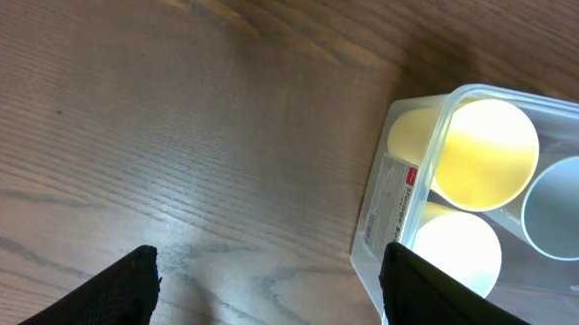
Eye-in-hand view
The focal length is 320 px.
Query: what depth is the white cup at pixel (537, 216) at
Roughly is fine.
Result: ~9 in
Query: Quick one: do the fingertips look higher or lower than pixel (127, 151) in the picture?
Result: Lower
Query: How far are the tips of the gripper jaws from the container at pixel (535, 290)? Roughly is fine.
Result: ~16 in
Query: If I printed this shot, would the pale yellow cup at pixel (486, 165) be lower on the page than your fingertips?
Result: No
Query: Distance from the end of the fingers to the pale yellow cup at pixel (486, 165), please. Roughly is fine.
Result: ~9 in
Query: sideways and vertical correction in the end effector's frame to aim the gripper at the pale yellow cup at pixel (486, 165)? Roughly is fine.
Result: 7 in right; 2 in down
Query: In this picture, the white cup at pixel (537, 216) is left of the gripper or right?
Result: Right
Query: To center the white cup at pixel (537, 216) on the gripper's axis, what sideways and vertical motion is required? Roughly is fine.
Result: 8 in right; 3 in down
